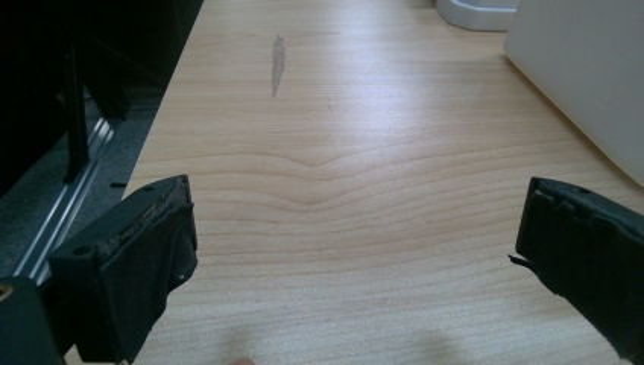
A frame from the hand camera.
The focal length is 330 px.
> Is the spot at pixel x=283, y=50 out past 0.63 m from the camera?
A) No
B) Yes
A
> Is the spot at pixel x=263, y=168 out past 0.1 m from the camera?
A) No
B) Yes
B
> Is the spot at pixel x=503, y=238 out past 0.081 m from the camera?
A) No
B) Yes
B
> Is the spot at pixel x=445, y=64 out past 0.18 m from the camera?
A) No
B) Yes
B
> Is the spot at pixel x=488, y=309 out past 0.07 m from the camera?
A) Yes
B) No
A
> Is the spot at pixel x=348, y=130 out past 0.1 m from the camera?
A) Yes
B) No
A
